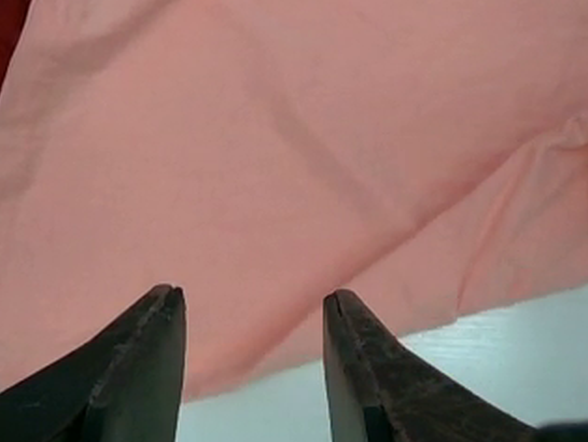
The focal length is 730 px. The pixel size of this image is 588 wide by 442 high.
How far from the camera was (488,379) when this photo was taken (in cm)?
40.0

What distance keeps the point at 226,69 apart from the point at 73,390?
344 mm

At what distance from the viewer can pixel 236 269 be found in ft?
1.302

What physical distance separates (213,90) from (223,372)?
157 mm

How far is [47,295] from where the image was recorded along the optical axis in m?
0.383

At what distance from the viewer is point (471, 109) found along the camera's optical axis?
0.429 metres

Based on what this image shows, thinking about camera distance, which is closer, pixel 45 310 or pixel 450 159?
pixel 45 310

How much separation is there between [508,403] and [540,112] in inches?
6.68

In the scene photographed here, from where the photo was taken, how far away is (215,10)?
0.423 m

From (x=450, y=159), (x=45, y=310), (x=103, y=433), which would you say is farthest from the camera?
(x=450, y=159)

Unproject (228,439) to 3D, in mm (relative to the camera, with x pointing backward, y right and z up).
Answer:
(-379, -34, -113)

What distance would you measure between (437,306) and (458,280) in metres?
0.019

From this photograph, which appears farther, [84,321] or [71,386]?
[84,321]

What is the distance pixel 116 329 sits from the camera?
0.116 meters

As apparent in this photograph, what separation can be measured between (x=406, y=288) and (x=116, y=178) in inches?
6.66

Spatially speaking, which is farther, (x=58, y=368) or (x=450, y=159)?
(x=450, y=159)

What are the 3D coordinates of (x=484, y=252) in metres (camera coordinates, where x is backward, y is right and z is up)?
(-0.410, 0.106, -0.018)

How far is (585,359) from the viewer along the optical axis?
408mm

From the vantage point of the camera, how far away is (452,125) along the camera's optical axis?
0.425 metres

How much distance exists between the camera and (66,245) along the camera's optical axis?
390 mm

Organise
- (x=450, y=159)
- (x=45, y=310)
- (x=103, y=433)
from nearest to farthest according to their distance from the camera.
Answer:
(x=103, y=433) < (x=45, y=310) < (x=450, y=159)

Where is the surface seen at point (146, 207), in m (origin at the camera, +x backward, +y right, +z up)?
(-0.398, -0.081, 0.007)

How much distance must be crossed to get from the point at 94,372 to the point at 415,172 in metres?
0.338
